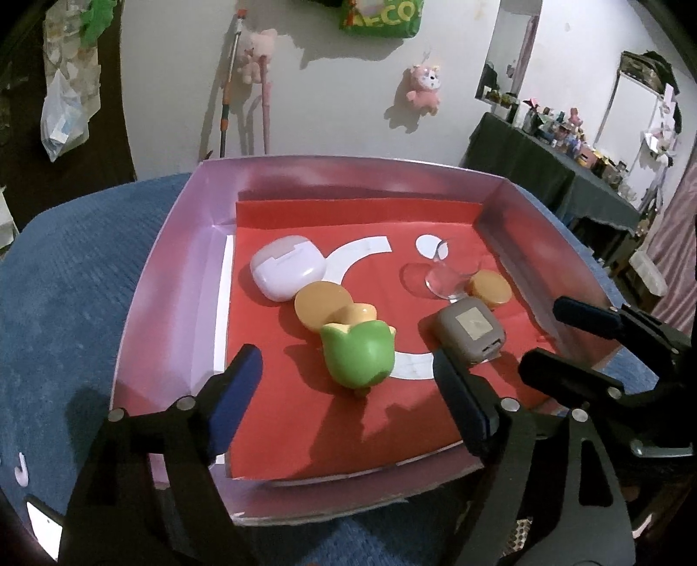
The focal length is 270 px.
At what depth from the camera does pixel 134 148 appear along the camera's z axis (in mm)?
935

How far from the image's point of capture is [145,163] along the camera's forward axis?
40.22 inches

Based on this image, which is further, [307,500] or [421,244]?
[421,244]

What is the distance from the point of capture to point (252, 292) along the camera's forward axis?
0.19m

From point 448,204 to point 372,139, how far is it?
1.13 meters

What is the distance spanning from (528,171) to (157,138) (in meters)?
1.75

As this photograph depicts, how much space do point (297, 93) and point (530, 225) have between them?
1.12 metres

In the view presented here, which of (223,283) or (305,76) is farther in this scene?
(305,76)

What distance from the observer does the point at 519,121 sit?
101.1cm

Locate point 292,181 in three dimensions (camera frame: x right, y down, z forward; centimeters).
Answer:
(-4.6, -8.2, 21.7)

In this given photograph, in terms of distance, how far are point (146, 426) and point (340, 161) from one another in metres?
0.22

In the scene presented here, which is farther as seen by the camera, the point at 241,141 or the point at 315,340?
the point at 241,141

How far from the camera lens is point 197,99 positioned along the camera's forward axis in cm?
87.4

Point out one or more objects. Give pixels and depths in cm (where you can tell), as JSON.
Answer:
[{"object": "orange disc", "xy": [487, 287], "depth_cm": 20.0}, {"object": "grey square case", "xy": [471, 328], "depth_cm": 16.8}, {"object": "clear glass cup", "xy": [444, 278]}, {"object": "shallow pink box", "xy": [165, 278], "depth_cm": 12.7}, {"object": "cluttered dark table", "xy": [544, 173], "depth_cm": 83.3}, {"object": "lilac earbud case", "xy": [287, 271], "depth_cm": 17.8}]

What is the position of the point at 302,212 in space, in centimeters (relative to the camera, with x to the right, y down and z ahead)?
(-3.8, -5.8, 23.2)

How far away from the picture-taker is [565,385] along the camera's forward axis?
3.09 inches

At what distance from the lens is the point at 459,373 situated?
9.0 centimetres

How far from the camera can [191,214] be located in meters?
0.17
